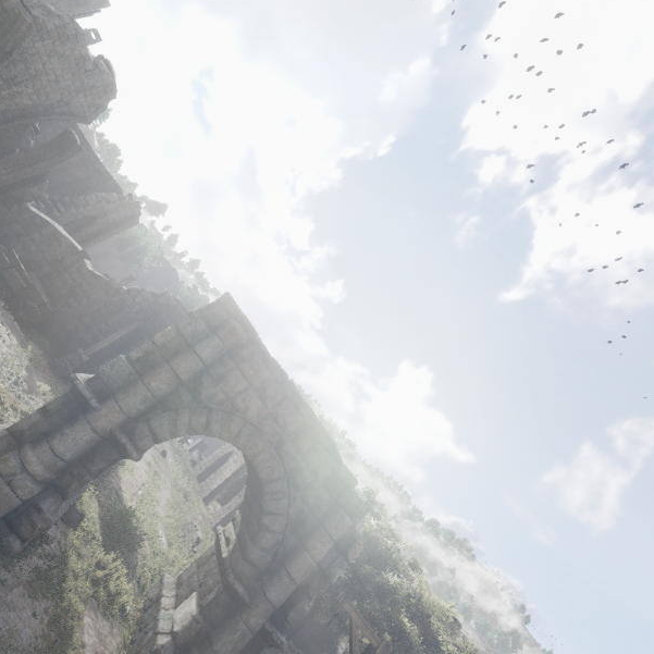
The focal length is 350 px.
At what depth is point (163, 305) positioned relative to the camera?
59.9 feet

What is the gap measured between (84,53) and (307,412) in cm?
1450

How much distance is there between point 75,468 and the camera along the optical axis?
7376 mm

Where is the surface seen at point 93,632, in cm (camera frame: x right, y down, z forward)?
(-485, 631, 726)

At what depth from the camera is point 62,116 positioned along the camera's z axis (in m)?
13.8

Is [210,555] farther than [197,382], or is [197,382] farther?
[210,555]

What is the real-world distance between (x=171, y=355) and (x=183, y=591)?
612cm

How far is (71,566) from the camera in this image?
7.70 meters

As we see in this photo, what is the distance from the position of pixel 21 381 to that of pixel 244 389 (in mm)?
7201

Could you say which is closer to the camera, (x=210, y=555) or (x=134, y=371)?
(x=134, y=371)

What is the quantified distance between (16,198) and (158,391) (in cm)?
1533

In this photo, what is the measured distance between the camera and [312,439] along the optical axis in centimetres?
935

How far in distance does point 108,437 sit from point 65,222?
19.8 meters

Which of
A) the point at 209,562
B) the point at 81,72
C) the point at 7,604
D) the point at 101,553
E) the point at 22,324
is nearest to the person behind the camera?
the point at 7,604

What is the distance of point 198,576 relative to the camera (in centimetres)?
920

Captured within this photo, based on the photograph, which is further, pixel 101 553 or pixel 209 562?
pixel 209 562

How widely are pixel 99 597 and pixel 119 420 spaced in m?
4.11

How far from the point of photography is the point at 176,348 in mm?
8433

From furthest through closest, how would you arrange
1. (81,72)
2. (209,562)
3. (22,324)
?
(22,324), (81,72), (209,562)

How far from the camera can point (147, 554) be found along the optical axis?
1092 centimetres

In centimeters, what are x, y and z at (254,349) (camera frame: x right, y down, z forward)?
(-194, 60, 912)

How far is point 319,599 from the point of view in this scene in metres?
18.4

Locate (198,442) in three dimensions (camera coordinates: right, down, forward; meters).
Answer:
(-15.06, 13.40, 40.64)
